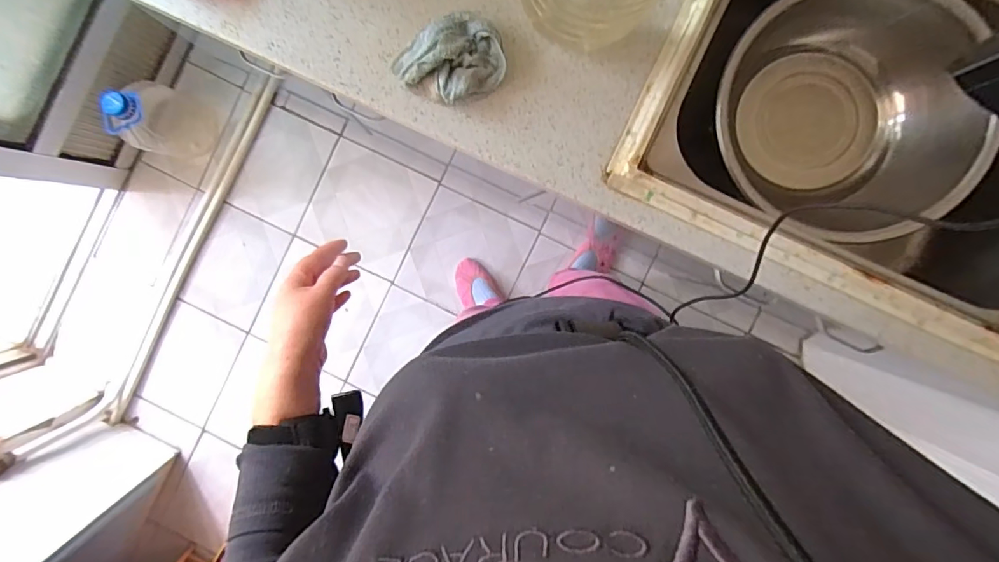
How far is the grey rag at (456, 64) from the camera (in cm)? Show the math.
Endpoints: (392, 64), (507, 64)
Real span ≈ 14.9 cm
Span in pixels = 507 − 392 = 115 px
Focal length ≈ 500 px
Distance from the camera = focal length × real span ÷ span in pixels = 500 × 14.9 ÷ 115 = 64.8 cm
